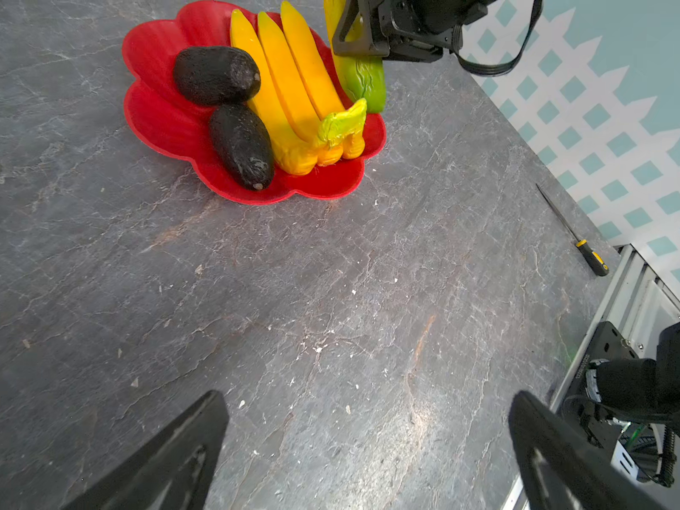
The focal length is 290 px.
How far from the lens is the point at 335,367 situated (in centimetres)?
26.8

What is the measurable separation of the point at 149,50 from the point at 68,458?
311 millimetres

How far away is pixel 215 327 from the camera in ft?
0.833

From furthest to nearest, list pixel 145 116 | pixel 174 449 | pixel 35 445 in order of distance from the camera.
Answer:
pixel 145 116, pixel 35 445, pixel 174 449

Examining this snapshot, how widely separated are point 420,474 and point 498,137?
1.650 feet

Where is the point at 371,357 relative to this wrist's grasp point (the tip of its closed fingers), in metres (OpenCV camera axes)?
(0.024, 0.045, 0.186)

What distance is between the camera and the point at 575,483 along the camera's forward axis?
0.208 feet

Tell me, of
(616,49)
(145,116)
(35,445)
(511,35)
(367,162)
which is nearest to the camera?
(35,445)

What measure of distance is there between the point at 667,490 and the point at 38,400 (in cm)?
63.2

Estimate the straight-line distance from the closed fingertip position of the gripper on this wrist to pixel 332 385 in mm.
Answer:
178

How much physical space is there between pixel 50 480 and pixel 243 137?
0.262 metres

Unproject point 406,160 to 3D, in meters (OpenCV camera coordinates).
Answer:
(0.098, -0.128, 0.401)

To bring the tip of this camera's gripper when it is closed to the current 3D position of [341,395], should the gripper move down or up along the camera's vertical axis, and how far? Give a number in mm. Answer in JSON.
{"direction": "down", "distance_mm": 70}

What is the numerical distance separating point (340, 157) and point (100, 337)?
9.92 inches

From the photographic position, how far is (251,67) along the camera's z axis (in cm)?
28.1

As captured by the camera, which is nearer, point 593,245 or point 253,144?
point 253,144

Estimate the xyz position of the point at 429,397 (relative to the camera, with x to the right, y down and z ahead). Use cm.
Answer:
(9.1, 13.3, 28.2)

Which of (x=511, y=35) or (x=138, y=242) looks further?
(x=511, y=35)

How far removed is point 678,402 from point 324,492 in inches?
13.31

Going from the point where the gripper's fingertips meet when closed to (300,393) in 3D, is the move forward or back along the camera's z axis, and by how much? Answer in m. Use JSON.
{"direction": "forward", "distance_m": 0.158}

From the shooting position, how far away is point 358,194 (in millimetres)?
351

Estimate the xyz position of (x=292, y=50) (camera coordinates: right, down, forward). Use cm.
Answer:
(-5.5, -22.6, 33.8)

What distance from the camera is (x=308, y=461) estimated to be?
9.30 inches

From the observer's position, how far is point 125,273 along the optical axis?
251 mm

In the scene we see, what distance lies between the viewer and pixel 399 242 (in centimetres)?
34.2

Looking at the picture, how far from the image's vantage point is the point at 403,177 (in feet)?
1.263
